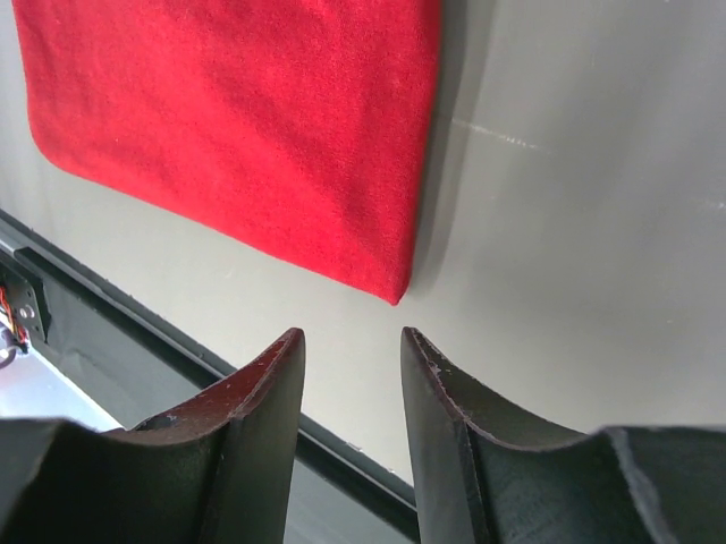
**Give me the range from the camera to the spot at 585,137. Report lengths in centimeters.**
13.4cm

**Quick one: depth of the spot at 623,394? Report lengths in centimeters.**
15.7cm

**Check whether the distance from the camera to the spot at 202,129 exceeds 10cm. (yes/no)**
Yes

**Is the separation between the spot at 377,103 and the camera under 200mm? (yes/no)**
Yes

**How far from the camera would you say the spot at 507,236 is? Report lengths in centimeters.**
15.8cm

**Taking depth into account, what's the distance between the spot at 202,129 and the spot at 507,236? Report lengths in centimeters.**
14.4cm

